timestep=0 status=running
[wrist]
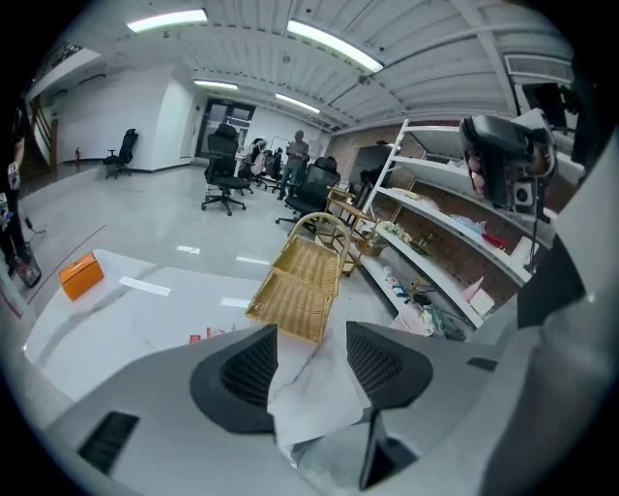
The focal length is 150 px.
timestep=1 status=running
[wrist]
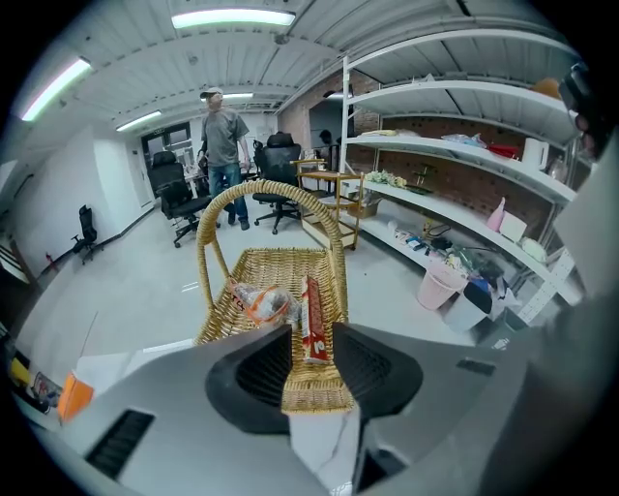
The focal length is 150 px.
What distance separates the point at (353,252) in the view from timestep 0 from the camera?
186 cm
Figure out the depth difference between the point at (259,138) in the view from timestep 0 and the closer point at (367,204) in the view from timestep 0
51 cm
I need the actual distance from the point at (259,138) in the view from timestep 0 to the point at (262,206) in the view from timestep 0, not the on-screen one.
134 cm
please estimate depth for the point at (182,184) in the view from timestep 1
147 cm
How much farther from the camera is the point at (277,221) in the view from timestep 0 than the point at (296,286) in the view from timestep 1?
191 cm
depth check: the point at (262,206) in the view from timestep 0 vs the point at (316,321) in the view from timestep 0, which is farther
The point at (262,206) in the view from timestep 0
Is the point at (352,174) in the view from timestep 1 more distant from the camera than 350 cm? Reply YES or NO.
NO
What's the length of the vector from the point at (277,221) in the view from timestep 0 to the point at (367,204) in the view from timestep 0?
130 cm
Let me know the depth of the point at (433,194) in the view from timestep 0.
149 cm
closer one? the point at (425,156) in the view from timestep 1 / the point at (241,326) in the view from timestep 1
The point at (241,326) in the view from timestep 1
